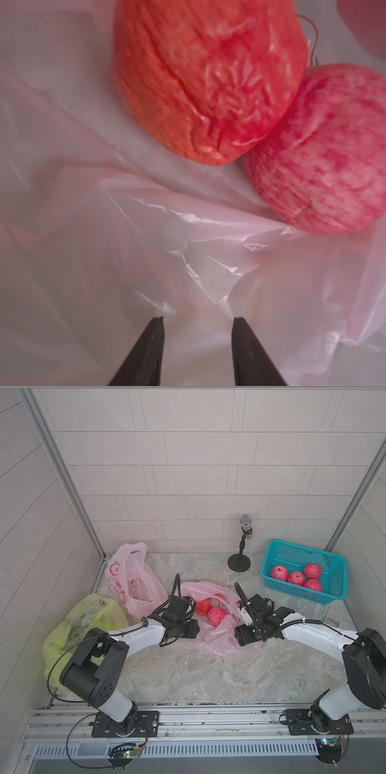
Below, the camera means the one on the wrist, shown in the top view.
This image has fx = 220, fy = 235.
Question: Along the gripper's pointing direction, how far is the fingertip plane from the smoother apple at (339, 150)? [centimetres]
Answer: Roughly 2.0 cm.

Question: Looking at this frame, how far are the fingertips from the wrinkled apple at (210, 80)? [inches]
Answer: That's about 3.5 in.

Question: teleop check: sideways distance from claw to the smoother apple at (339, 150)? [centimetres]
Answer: 5.4 cm right or so.

